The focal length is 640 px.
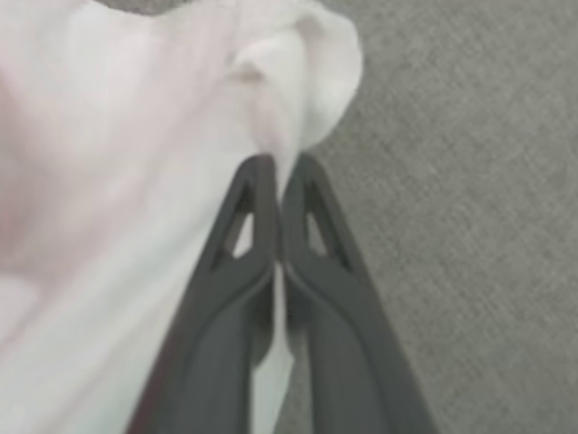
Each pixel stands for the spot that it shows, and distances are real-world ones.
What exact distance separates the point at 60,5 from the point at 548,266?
14.7cm

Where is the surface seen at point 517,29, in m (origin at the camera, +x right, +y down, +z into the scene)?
(0.068, -0.056, 0.184)

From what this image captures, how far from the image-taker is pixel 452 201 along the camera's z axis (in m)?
0.176

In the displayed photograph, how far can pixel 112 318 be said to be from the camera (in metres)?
0.131

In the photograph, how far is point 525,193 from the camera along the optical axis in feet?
0.595

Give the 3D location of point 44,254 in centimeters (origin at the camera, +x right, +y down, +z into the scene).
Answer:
(-5.4, 0.8, 14.1)

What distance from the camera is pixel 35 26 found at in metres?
0.145

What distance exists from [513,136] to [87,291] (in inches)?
4.83

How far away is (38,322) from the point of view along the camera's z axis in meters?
0.134

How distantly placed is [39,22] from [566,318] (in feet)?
0.525

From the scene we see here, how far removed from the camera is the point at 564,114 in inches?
7.33

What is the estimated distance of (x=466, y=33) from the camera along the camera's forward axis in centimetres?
18.0

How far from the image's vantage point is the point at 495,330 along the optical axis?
0.583 ft

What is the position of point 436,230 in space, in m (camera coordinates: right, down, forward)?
(0.040, 0.003, 0.175)

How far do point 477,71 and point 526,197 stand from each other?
3.8 centimetres

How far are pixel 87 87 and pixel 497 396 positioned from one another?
13.3 centimetres

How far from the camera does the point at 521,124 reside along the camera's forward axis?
0.183 metres
